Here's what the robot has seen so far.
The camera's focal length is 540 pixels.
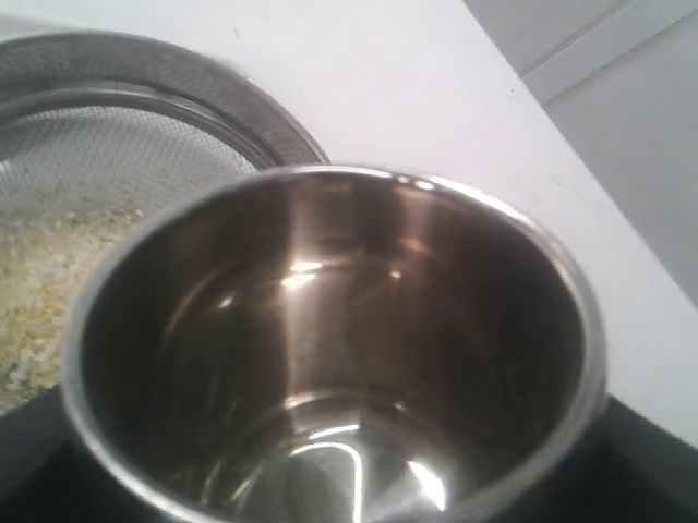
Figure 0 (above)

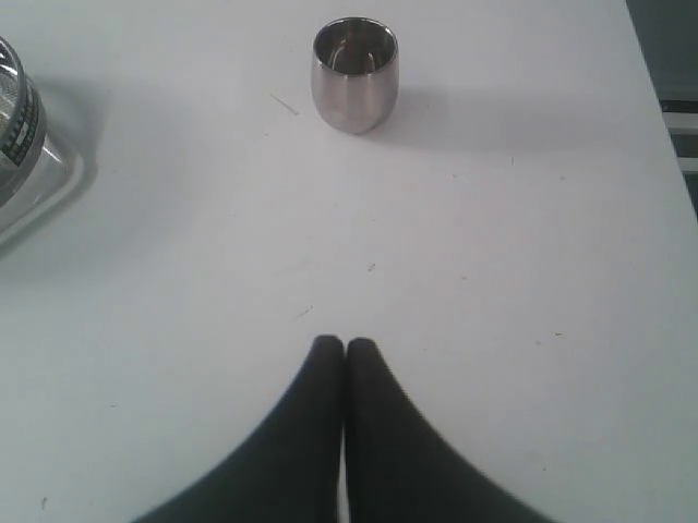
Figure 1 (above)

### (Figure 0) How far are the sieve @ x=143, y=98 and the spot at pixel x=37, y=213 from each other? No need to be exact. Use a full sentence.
distance from the sieve @ x=143, y=98 to the spot at pixel x=37, y=213 is roughly 7 cm

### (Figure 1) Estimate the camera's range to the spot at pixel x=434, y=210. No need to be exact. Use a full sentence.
Along the camera's viewing axis, the spot at pixel x=434, y=210 is 43 cm out.

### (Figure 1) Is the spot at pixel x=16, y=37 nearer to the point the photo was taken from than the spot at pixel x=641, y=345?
No

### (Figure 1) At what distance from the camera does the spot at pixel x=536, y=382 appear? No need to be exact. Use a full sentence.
The spot at pixel x=536, y=382 has a depth from the camera of 36 cm.

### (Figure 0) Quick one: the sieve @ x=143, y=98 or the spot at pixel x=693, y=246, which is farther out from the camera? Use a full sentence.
From the camera's viewpoint, the farther of the spot at pixel x=693, y=246 and the sieve @ x=143, y=98 is the spot at pixel x=693, y=246.

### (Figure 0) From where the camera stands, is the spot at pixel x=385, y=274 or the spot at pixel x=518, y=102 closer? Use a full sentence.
Of the spot at pixel x=385, y=274 and the spot at pixel x=518, y=102, nearest the camera position is the spot at pixel x=385, y=274.

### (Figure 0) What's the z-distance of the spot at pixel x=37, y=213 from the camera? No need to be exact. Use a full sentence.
The depth of the spot at pixel x=37, y=213 is 25 cm.

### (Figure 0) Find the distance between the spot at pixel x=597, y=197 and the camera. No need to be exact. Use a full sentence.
Measured from the camera, the spot at pixel x=597, y=197 is 44 cm away.

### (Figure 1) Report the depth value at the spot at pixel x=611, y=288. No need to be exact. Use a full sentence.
The photo places the spot at pixel x=611, y=288 at a depth of 40 cm.

